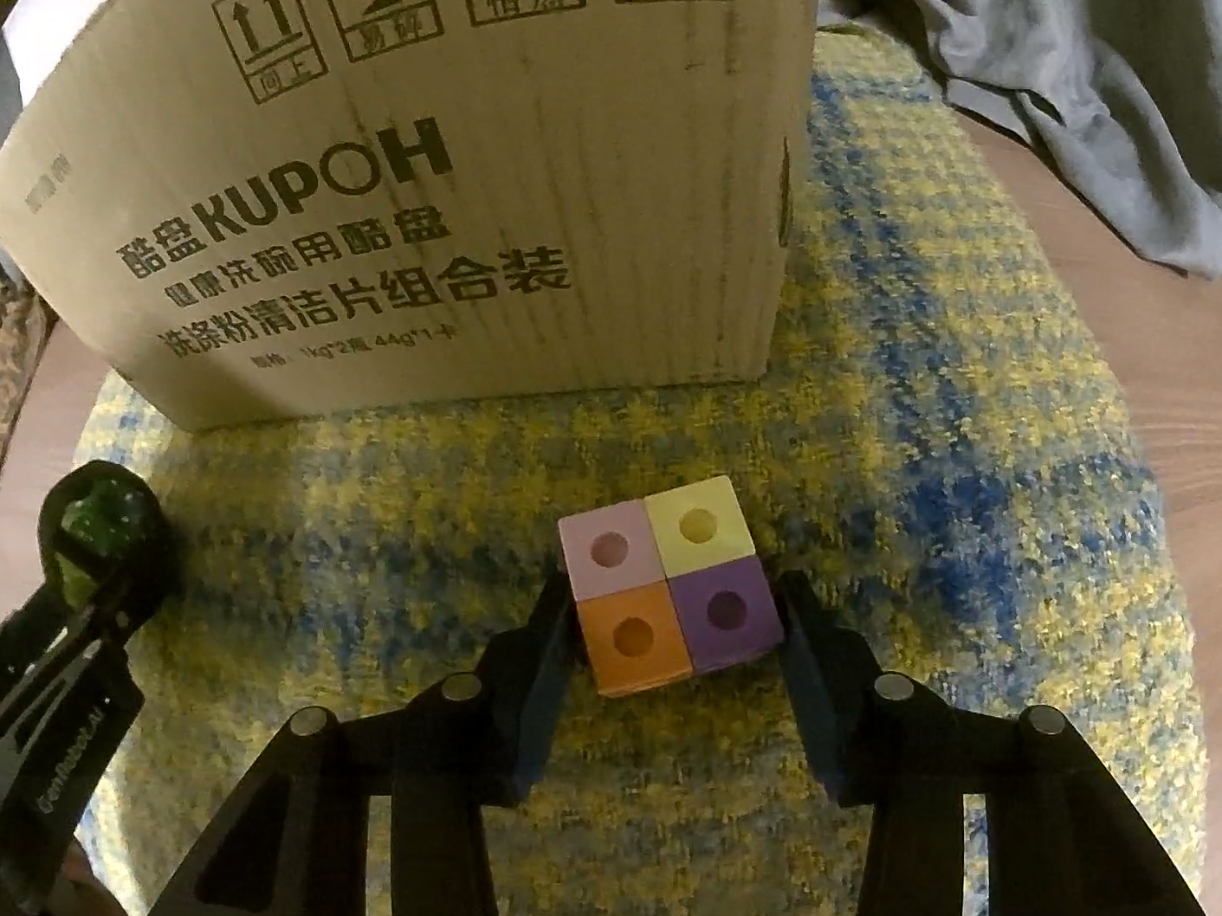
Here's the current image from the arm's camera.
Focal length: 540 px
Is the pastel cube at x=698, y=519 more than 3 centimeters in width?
no

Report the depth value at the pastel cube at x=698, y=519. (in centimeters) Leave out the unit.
11.5

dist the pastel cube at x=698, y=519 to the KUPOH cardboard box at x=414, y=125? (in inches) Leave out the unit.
3.8

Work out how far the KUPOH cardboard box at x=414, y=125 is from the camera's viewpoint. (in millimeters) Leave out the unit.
70

